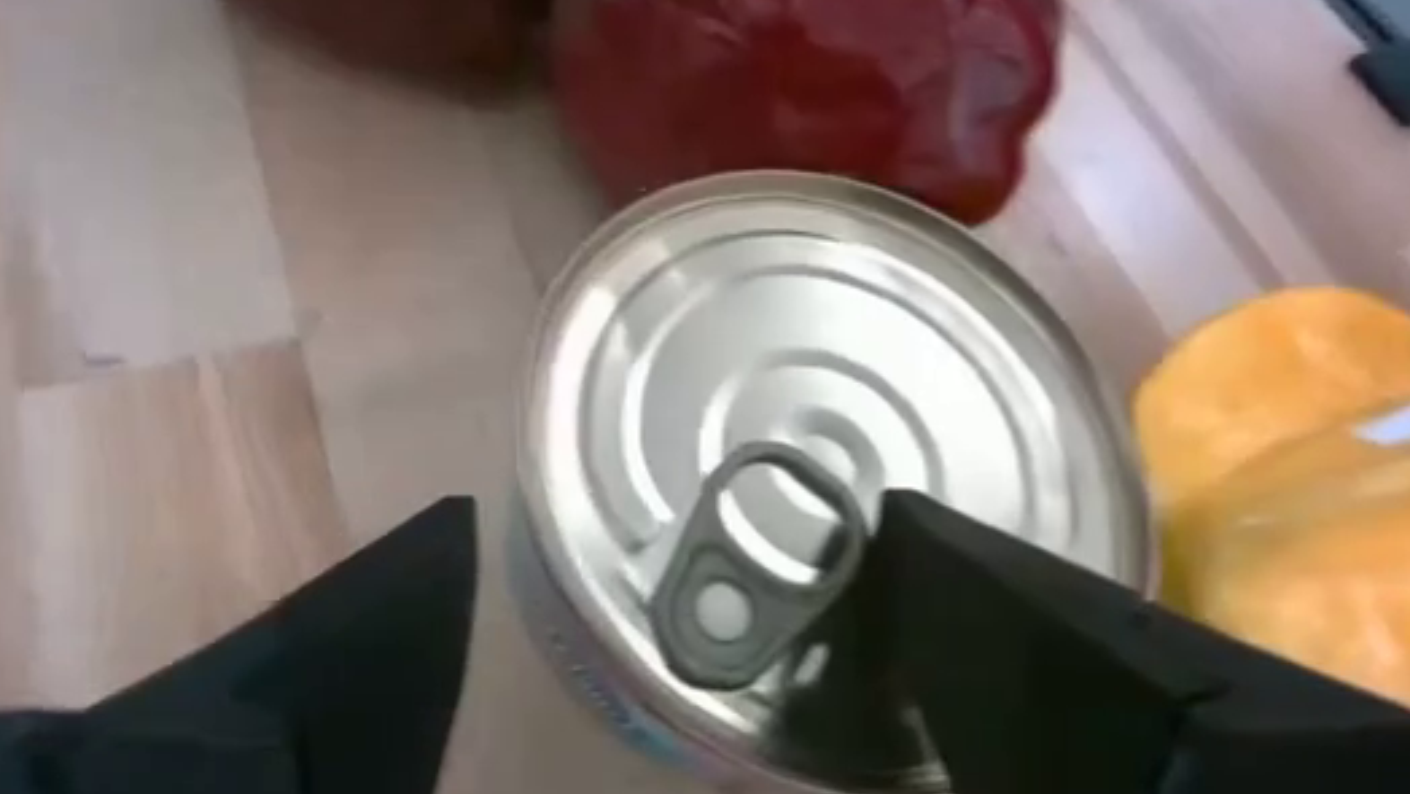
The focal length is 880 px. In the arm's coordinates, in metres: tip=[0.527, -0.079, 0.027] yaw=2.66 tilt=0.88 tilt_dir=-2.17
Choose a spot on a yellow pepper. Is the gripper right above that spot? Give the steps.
Yellow pepper: pixel (1303, 453)
Spot straight below the gripper: (689, 533)
Gap right in the image ~ 0.088 m
Gap up in the image ~ 0.013 m
Image right, in the arm's axes = (cos(yaw), sin(yaw)) = (cos(2.66), sin(2.66)) = (-0.886, 0.463)
Image up, in the arm's axes = (-sin(yaw), cos(yaw)) = (-0.463, -0.886)
Move = gap right * image right + gap up * image up = 0.088 * (-0.886, 0.463) + 0.013 * (-0.463, -0.886) = (-0.084, 0.029) m
Target = tip + move = (0.527, -0.079) + (-0.084, 0.029) = (0.443, -0.050) m
Distance to move = sqrt((-0.084)**2 + 0.029**2) = 0.089 m
Lined up (within 0.02 m)? 0.089 >= 0.02, so no
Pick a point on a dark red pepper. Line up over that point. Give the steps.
Dark red pepper: pixel (805, 25)
Spot straight below the gripper: (689, 533)
Gap right in the image ~ 0.015 m
Gap up in the image ~ 0.068 m
Image right, in the arm's axes = (cos(yaw), sin(yaw)) = (cos(2.66), sin(2.66)) = (-0.886, 0.463)
Image up, in the arm's axes = (-sin(yaw), cos(yaw)) = (-0.463, -0.886)
Move = gap right * image right + gap up * image up = 0.015 * (-0.886, 0.463) + 0.068 * (-0.463, -0.886) = (-0.045, -0.053) m
Target = tip + move = (0.527, -0.079) + (-0.045, -0.053) = (0.482, -0.132) m
Distance to move = sqrt((-0.045)**2 + (-0.053)**2) = 0.070 m
Lined up before moving (within 0.02 m)? 0.070 >= 0.02, so no
